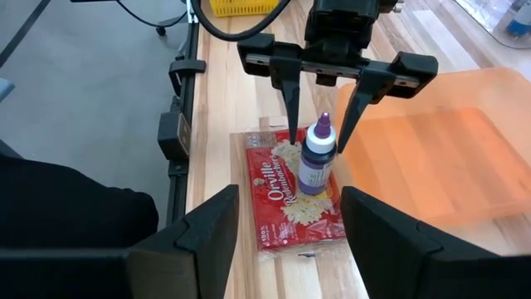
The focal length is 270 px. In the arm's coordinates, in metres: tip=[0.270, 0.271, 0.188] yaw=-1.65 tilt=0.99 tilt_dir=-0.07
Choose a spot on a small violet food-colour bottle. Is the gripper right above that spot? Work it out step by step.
Small violet food-colour bottle: at (316, 166)
Spot straight below the gripper: (280, 285)
Gap right in the picture ≈ 0.036 m
Gap up in the picture ≈ 0.092 m
Picture right, in the arm's axes = (cos(yaw), sin(yaw)) = (cos(-1.65), sin(-1.65)) = (-0.079, -0.997)
Picture up, in the arm's axes = (-sin(yaw), cos(yaw)) = (0.997, -0.079)
Move = gap right · picture right + gap up · picture up = 0.036 · (-0.079, -0.997) + 0.092 · (0.997, -0.079) = (0.089, -0.043) m
Target = tip + move = (0.270, 0.271) + (0.089, -0.043) = (0.359, 0.228) m
Distance to move = √(0.089² + (-0.043)²) = 0.099 m
Lined up (within 0.02 m)? 0.099 ≥ 0.02, so no
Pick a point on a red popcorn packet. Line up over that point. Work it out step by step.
Red popcorn packet: at (285, 203)
Spot straight below the gripper: (280, 285)
Gap right in the picture ≈ 0.008 m
Gap up in the picture ≈ 0.083 m
Picture right, in the arm's axes = (cos(yaw), sin(yaw)) = (cos(-1.65), sin(-1.65)) = (-0.079, -0.997)
Picture up, in the arm's axes = (-sin(yaw), cos(yaw)) = (0.997, -0.079)
Move = gap right · picture right + gap up · picture up = 0.008 · (-0.079, -0.997) + 0.083 · (0.997, -0.079) = (0.082, -0.015) m
Target = tip + move = (0.270, 0.271) + (0.082, -0.015) = (0.352, 0.256) m
Distance to move = √(0.082² + (-0.015)²) = 0.083 m
Already lined up (within 0.02 m)? 0.083 ≥ 0.02, so no
